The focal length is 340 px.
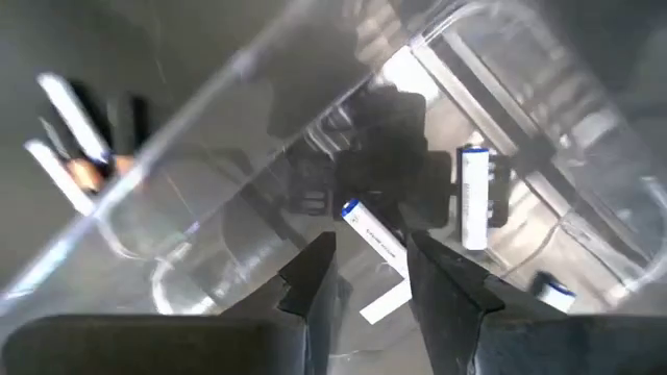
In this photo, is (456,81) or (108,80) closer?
(456,81)

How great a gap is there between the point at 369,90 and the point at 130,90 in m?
0.114

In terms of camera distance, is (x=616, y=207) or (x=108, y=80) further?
(x=108, y=80)

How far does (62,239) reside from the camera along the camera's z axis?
0.601ft

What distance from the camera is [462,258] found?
84 millimetres

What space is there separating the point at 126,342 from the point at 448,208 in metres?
0.133

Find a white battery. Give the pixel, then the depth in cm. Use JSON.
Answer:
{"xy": [374, 239], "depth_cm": 15.1}

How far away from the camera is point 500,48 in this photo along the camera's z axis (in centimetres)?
13.6

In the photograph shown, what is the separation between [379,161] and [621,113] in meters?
0.098

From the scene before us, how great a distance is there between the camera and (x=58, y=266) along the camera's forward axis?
18.7 centimetres

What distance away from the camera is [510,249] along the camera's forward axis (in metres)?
0.149

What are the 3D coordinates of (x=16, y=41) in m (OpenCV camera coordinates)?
(-0.158, -0.073, 0.165)

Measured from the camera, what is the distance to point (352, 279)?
161 mm

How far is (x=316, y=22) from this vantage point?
144 millimetres

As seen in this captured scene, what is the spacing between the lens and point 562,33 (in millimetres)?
132

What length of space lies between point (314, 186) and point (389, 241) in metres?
0.042

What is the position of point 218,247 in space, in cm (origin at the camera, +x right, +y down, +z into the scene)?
(-6.0, 2.9, 17.0)
